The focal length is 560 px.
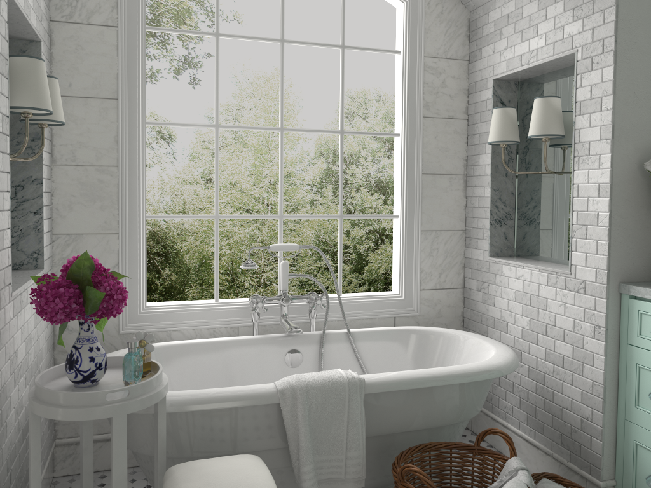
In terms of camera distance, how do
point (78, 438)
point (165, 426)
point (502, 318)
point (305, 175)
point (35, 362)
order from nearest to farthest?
point (165, 426) → point (35, 362) → point (78, 438) → point (502, 318) → point (305, 175)

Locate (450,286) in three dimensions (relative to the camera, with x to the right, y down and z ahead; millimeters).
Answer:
(825, 440, 3720)

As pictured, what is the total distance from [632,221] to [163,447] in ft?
7.41

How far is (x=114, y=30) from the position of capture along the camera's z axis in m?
3.02

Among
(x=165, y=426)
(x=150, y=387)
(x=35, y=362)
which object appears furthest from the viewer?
(x=35, y=362)

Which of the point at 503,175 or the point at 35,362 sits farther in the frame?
the point at 503,175

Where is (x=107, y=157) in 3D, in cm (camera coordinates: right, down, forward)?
(-118, -34, 304)

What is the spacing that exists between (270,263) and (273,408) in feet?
20.7

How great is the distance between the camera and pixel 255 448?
7.61 feet

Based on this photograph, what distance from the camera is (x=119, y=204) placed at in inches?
121

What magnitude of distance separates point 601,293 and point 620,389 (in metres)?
0.46

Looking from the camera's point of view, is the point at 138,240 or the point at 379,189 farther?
the point at 379,189

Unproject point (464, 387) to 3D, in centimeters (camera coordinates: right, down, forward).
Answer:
(64, 77, 259)

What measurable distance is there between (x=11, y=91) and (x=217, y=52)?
4.36ft

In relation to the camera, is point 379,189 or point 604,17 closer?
point 604,17

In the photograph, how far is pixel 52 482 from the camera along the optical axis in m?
2.98

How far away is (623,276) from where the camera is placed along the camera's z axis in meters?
2.62

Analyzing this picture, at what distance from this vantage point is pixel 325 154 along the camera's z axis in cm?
874

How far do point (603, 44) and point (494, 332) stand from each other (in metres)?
1.72

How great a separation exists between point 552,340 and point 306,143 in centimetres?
617

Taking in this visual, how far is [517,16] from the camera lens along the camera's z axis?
3210mm

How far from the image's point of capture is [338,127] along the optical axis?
28.8 ft

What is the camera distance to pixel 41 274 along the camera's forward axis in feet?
8.73
